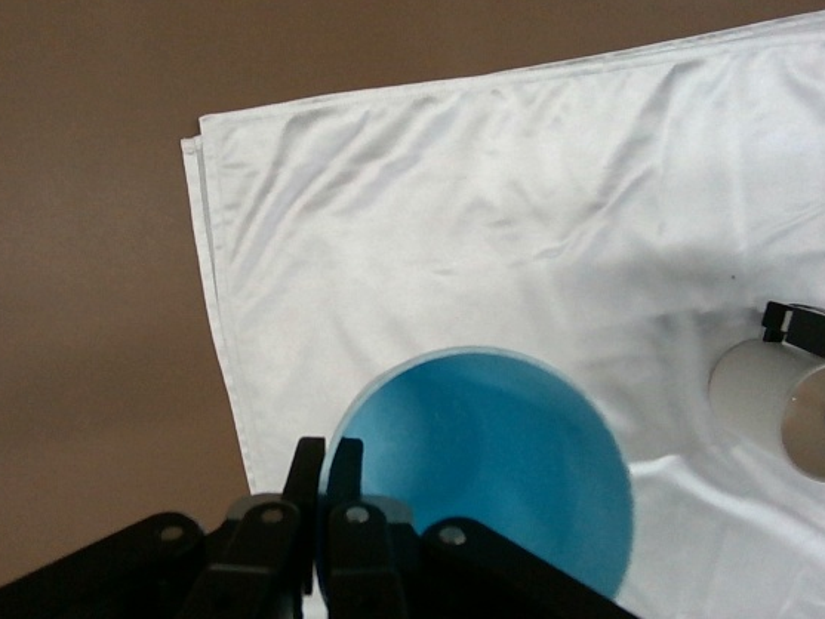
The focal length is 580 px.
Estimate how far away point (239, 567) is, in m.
0.094
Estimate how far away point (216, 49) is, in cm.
45.5
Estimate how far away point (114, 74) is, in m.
0.453
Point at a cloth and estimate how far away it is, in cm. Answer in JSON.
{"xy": [602, 215], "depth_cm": 48.1}
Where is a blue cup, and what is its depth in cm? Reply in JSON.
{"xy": [476, 433], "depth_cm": 20.4}
